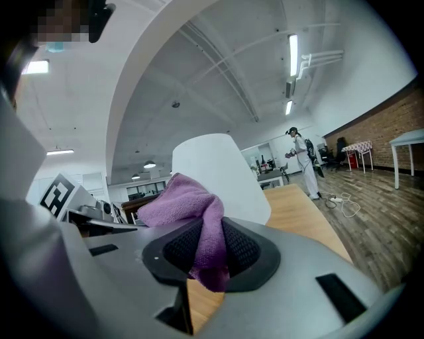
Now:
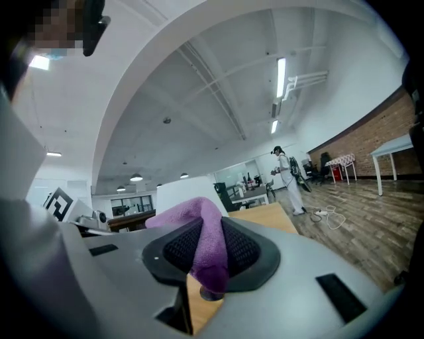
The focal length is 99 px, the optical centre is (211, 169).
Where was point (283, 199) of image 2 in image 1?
[298, 184]
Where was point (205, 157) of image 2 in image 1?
hidden
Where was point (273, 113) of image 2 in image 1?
[288, 93]
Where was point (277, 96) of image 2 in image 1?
[291, 75]
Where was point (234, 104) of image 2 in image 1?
[245, 84]
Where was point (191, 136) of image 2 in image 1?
[201, 119]
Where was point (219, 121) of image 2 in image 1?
[230, 102]
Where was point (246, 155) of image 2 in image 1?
[259, 138]
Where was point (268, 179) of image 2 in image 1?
[282, 162]
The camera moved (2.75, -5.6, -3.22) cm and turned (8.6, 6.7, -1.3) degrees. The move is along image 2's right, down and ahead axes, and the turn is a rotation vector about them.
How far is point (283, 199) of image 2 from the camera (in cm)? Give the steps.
Same point in image 1: (298, 184)
Lens distortion: too large to triangulate
Estimated depth ≈ 318.4 cm
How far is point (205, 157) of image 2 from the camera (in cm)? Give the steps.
Same point in image 1: hidden, so can't triangulate
Estimated depth ≈ 684.0 cm
